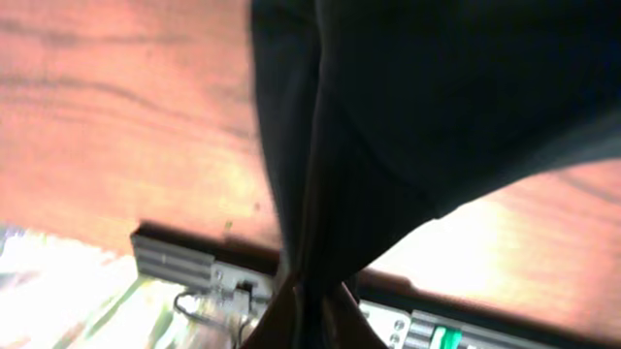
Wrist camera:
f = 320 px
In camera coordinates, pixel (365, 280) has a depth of 312 millimeters.
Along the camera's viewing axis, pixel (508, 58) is 200 millimeters out.
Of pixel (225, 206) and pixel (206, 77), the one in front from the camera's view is pixel (206, 77).
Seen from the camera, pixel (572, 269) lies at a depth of 253 millimeters.
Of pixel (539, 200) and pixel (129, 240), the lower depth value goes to pixel (539, 200).
